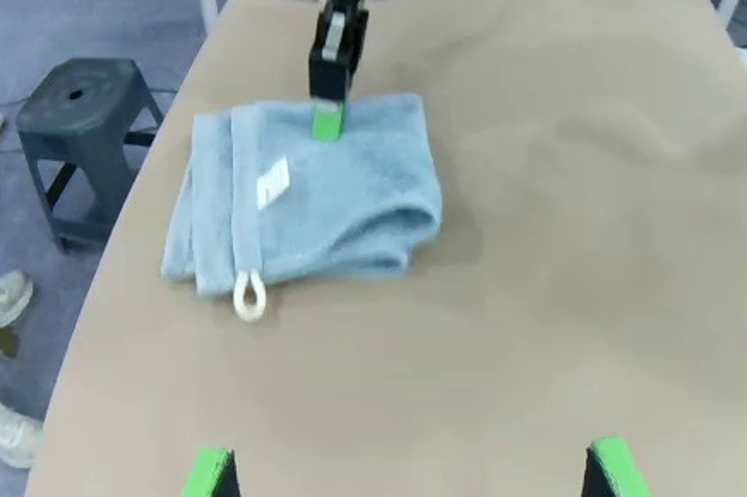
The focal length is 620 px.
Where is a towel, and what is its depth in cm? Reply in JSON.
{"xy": [278, 204], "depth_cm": 44.3}
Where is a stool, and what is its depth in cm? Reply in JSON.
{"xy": [76, 122], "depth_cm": 117.2}
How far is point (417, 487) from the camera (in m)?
0.36
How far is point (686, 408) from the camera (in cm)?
39.1
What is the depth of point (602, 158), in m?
0.52
